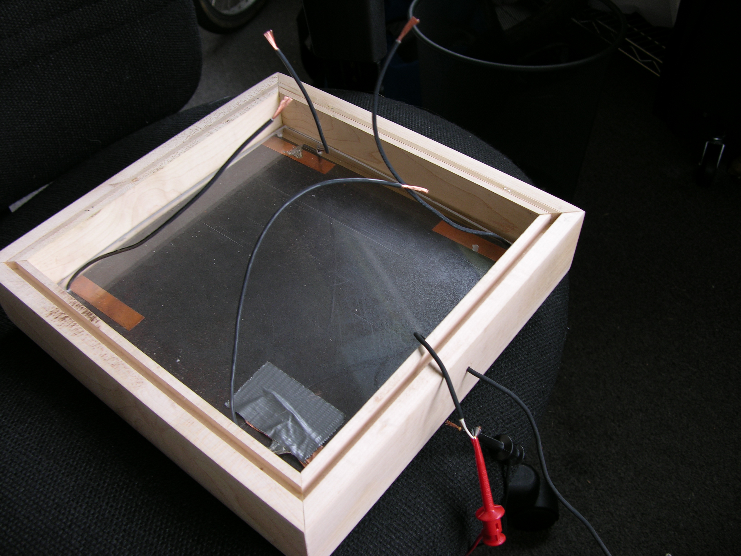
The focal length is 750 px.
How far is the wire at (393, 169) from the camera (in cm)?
49.1
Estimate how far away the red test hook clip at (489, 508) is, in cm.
39.5
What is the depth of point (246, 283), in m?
0.45
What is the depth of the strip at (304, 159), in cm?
60.7
